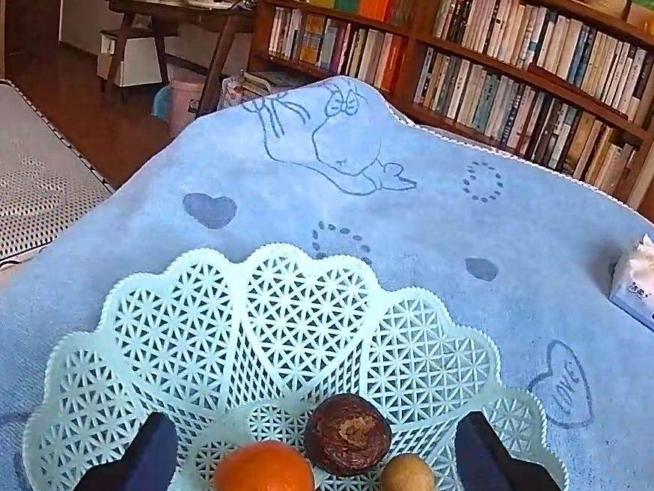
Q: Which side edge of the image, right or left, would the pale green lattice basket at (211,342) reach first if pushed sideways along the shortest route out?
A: Left
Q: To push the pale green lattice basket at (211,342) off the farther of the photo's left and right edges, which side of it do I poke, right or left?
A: Left
